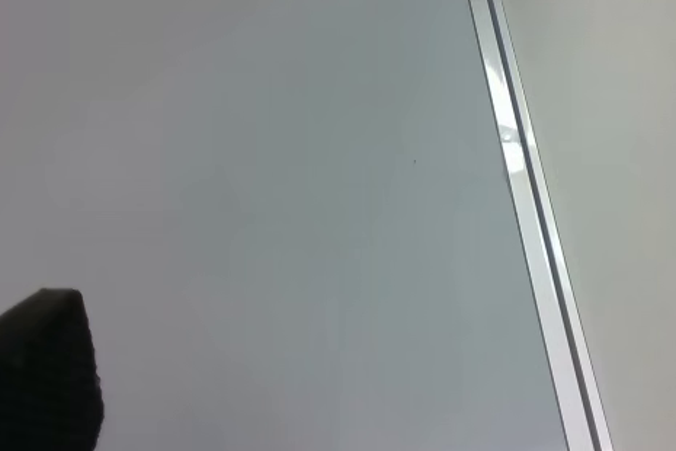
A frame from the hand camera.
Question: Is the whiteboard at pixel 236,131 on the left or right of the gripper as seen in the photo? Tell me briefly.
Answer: Left!

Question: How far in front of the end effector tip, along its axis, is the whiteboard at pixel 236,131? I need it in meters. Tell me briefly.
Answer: Close to 0.311 m.

